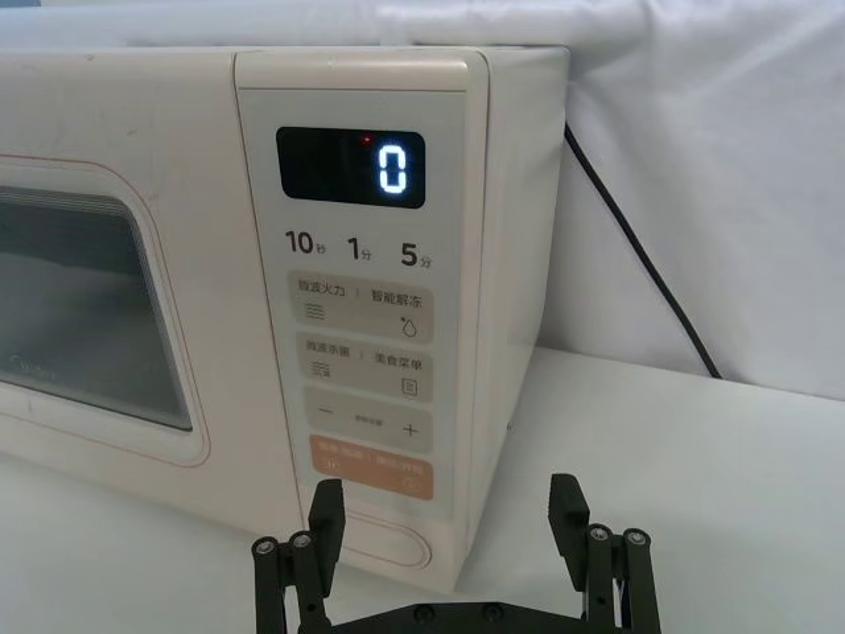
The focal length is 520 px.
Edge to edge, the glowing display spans 2.3 cm.
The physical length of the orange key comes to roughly 5.9 cm.
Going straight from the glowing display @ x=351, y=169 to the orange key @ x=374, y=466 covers 13.0 cm.
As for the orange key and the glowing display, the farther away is the orange key.
